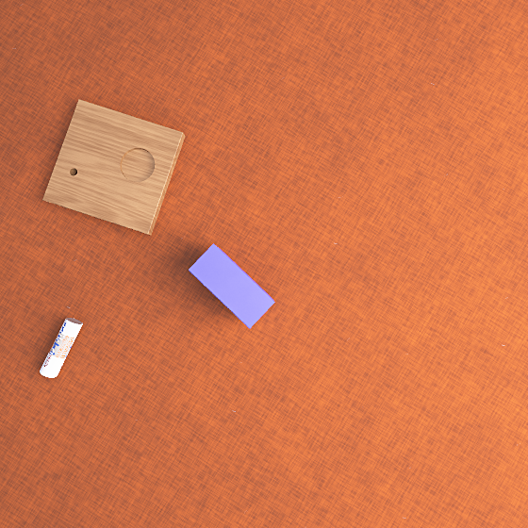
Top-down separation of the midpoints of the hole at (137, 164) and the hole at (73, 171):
5.7 centimeters
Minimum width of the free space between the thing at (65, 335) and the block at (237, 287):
11.1 centimeters
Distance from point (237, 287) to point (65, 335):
15.8 centimeters
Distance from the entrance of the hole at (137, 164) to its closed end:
0.4 centimeters
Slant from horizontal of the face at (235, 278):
0°
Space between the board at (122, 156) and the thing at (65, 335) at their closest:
9.0 centimeters
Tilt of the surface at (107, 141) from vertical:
90°
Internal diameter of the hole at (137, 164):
3.1 centimeters
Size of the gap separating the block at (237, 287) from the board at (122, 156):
5.5 centimeters
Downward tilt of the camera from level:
87°
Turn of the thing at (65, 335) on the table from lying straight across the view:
65°
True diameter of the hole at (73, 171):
0.7 centimeters
